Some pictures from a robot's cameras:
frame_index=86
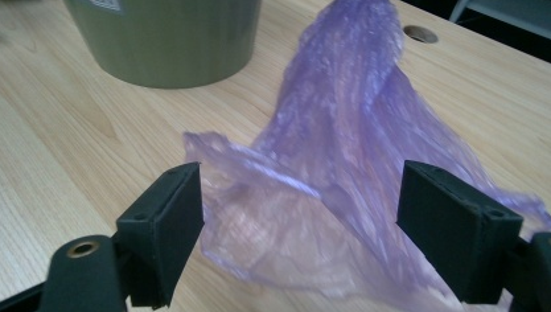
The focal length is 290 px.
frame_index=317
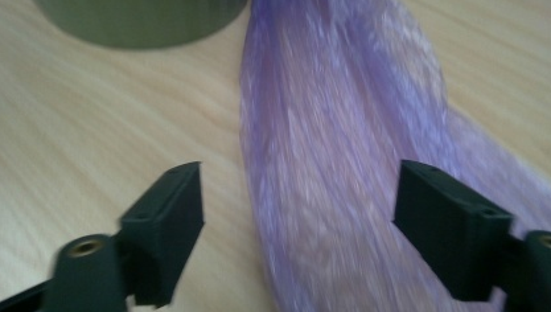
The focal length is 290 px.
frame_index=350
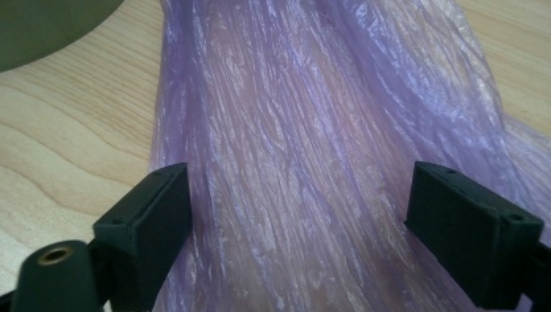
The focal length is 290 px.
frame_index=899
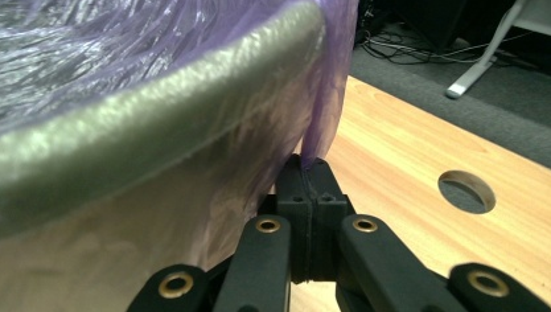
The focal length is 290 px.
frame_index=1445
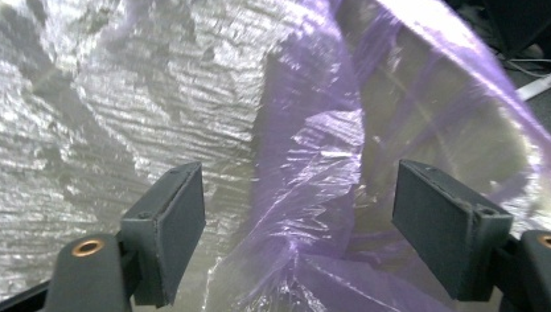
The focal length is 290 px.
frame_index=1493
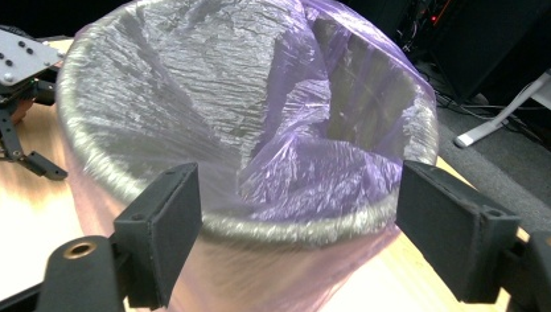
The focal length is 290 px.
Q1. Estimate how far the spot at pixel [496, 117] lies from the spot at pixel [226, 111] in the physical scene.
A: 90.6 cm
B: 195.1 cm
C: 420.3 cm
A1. B: 195.1 cm

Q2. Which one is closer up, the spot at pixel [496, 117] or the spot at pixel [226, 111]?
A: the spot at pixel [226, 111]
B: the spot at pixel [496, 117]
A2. A: the spot at pixel [226, 111]

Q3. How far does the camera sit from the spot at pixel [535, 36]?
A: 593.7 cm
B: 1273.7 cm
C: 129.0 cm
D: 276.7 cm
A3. C: 129.0 cm

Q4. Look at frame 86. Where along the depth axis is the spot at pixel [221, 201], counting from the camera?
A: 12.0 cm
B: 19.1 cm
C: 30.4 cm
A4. B: 19.1 cm

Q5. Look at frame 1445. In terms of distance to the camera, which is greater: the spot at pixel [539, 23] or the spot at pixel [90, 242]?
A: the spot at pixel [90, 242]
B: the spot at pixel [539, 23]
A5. B: the spot at pixel [539, 23]

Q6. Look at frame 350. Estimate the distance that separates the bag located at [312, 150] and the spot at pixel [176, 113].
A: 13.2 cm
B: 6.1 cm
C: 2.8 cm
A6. B: 6.1 cm

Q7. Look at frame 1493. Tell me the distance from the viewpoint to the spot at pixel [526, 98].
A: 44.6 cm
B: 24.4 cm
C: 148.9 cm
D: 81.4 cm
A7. C: 148.9 cm

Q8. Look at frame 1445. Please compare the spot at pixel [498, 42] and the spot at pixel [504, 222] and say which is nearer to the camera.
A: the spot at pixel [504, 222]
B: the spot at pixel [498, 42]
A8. A: the spot at pixel [504, 222]

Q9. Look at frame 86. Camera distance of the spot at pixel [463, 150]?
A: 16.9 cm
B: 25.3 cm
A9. B: 25.3 cm

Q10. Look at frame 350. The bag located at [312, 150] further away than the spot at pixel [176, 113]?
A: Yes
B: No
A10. B: No

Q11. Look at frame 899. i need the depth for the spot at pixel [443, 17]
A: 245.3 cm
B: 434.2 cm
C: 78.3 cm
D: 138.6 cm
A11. D: 138.6 cm

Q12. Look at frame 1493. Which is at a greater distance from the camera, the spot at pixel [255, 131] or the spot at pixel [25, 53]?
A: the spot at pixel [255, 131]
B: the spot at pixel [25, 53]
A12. B: the spot at pixel [25, 53]

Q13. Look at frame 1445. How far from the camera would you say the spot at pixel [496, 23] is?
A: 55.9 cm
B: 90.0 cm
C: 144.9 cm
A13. C: 144.9 cm

